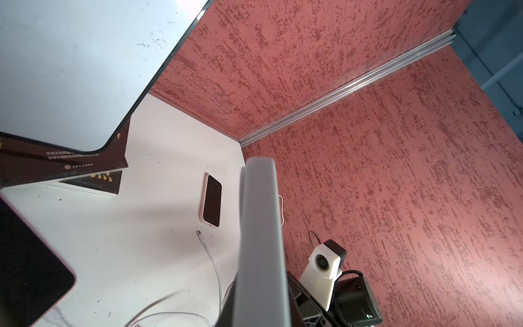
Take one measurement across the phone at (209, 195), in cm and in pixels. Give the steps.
Physical size ≈ 14.8 cm
Opposite edges: (208, 225), (211, 176)
Size in the image = sqrt((211 - 208)^2 + (225 - 176)^2) = 49 px
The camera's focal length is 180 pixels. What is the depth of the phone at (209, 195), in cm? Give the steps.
Depth = focal length * physical size / size in the image = 180 * 14.8 / 49 = 54.4 cm
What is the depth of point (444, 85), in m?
0.70
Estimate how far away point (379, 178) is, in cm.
73.5
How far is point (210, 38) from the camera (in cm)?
44.7
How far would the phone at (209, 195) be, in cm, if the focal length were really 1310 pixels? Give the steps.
Depth = focal length * physical size / size in the image = 1310 * 14.8 / 49 = 395.7 cm
